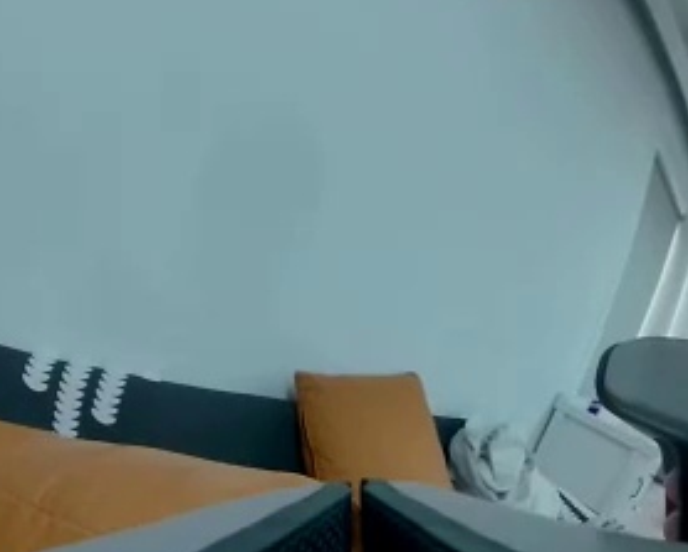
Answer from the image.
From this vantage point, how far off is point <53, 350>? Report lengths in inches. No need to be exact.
24
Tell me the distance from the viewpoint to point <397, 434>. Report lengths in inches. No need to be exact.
33
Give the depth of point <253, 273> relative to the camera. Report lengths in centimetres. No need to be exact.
79
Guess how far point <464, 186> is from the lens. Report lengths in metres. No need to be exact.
1.04
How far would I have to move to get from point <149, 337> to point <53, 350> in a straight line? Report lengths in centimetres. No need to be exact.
19
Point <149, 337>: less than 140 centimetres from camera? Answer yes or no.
yes
